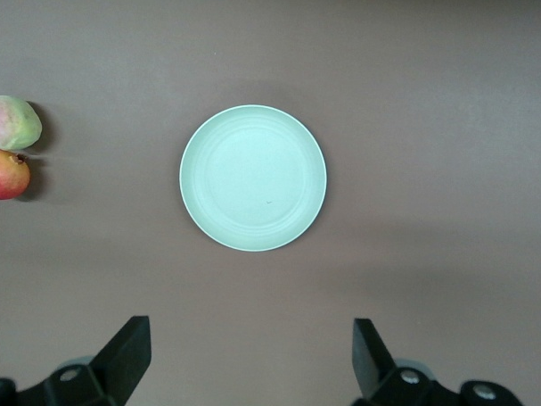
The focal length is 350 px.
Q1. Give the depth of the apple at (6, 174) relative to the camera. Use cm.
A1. About 51.5 centimeters from the camera.

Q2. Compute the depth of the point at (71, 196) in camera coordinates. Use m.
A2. 0.574 meters.

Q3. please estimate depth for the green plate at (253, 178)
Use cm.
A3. Maybe 54.9 centimeters.

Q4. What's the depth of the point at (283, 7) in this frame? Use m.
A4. That's 0.509 meters.

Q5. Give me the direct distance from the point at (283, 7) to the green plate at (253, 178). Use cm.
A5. Somewhere around 25.9 centimeters.

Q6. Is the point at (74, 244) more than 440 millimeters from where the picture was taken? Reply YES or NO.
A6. YES

